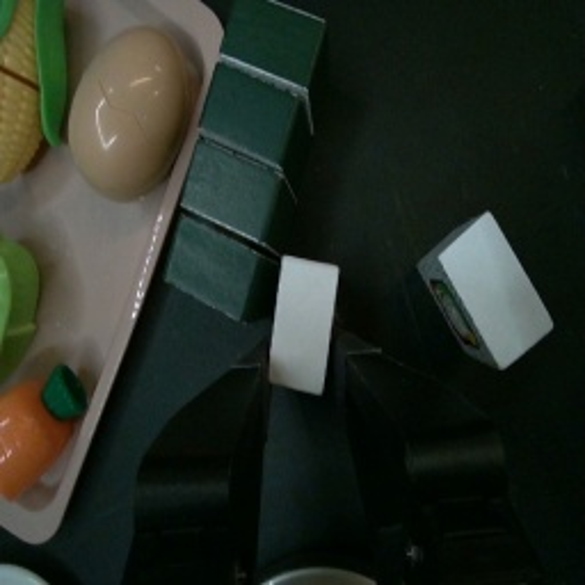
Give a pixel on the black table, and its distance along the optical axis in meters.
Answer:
(455, 115), 0.155 meters

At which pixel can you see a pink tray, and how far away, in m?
(142, 241), 0.175 m

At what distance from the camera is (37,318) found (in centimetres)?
18.3

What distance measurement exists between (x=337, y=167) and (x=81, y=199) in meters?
0.129

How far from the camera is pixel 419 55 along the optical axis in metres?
0.158

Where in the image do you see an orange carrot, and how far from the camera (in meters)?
[33, 435], 0.155 meters

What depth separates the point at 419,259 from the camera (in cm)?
15.7

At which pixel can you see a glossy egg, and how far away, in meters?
[129, 110], 0.139 meters

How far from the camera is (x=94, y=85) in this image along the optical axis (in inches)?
5.46

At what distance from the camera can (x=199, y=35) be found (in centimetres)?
15.9

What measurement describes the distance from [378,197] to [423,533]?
11.5 cm

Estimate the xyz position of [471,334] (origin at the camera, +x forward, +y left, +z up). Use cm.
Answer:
(12.9, -6.8, -1.1)

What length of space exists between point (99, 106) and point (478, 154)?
0.158m

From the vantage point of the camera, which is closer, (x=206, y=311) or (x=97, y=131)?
(x=97, y=131)

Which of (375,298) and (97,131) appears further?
(375,298)

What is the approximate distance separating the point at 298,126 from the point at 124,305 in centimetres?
10.8

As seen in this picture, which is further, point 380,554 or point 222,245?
point 222,245

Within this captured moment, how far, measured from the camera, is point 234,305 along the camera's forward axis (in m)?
0.132

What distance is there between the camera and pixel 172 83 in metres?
0.145

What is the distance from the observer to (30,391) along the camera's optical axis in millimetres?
158

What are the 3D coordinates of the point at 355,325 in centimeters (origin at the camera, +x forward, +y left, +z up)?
(16.1, -3.1, -1.0)
